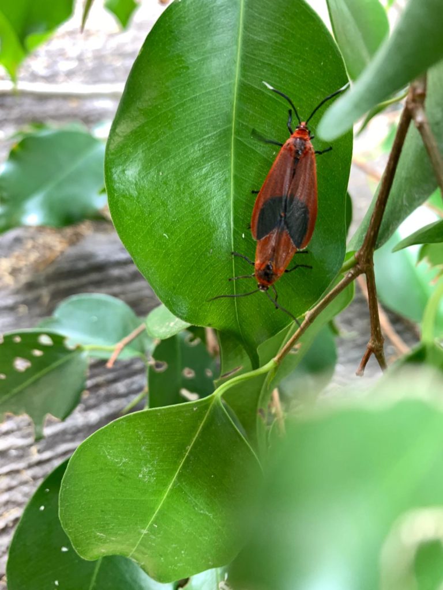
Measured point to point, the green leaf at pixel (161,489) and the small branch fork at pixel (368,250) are four centimetres apart.
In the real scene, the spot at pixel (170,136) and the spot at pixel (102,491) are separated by five centimetres, point to point.
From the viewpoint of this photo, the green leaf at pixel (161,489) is nine centimetres away.
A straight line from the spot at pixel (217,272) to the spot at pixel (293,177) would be two centimetres long.
